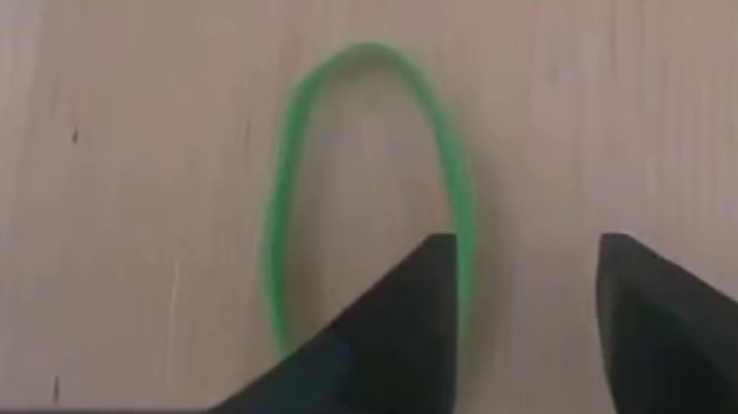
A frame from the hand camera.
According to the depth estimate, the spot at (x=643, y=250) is 11 centimeters from the camera.
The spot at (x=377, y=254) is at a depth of 13 centimeters.
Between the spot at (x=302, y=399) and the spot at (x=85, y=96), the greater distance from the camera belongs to the spot at (x=85, y=96).
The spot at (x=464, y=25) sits 13 centimeters from the camera.
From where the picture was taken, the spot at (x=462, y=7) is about 13 centimeters away.
